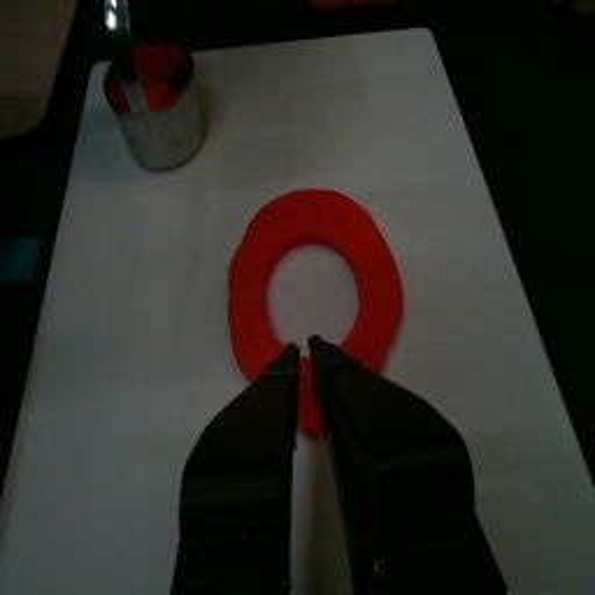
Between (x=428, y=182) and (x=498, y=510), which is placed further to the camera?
(x=428, y=182)

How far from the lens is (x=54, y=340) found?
178mm

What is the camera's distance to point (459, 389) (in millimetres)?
164

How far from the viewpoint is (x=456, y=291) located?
0.598ft

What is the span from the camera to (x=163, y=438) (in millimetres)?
160

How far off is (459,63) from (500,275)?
129mm

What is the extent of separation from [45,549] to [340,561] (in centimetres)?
11.8

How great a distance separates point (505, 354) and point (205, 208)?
6.45 inches

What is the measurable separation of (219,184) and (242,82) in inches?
2.62

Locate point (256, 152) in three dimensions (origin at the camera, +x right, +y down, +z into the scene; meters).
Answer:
(-0.025, -0.067, 0.218)

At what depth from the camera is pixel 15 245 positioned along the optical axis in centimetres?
20.1

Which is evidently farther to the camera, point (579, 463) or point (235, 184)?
point (235, 184)

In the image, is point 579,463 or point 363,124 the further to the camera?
point 363,124

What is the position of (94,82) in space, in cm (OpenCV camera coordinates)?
(-14.0, -11.2, 24.6)

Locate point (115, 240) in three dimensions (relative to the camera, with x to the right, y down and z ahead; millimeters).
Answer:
(-100, -24, 198)

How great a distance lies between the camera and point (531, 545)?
0.141 meters

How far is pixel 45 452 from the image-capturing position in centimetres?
15.9

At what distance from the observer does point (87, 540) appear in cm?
14.6

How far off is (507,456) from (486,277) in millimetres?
67

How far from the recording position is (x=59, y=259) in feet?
0.639

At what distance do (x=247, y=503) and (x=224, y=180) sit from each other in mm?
166
